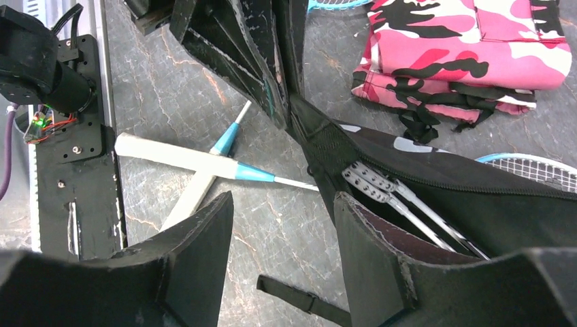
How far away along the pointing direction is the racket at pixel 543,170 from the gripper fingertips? 5.7 in.
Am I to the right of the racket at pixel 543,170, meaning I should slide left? No.
